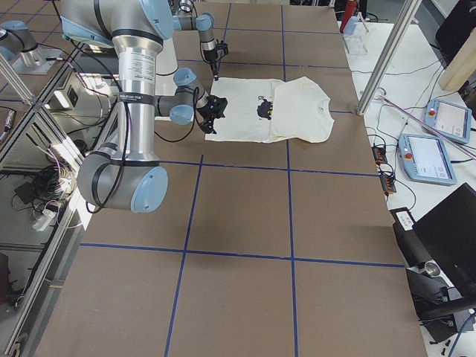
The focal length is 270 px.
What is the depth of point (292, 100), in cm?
150.0
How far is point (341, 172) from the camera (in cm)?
123.1
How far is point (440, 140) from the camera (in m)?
1.429
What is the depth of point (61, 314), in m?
0.899
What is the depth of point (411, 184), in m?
1.314
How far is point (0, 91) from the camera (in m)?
1.574
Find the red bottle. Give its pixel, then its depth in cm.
(349, 12), 197.5 cm
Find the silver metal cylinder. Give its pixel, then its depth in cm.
(431, 267), 105.8 cm
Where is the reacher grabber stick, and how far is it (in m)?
(380, 97), 1.664 m
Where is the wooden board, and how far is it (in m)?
(462, 68), 1.589 m
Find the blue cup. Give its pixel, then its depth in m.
(350, 27), 1.944 m
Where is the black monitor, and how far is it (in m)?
(447, 230), 0.864 m
